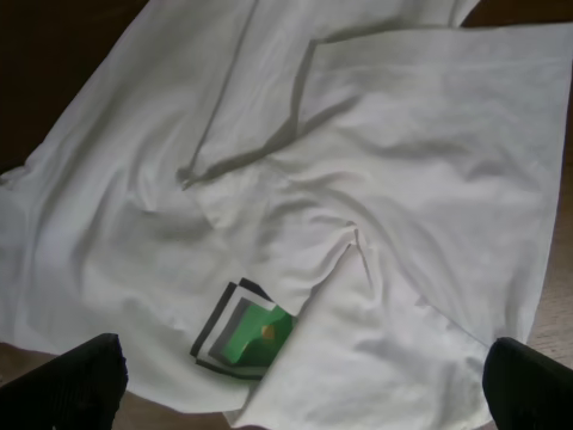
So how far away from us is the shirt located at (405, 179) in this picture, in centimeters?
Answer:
25.1 centimeters.
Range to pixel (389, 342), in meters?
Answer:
0.269 meters.
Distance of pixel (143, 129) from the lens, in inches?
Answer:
10.7 inches.
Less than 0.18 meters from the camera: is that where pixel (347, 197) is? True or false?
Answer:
False.
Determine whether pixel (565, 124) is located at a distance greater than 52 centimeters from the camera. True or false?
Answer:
False.
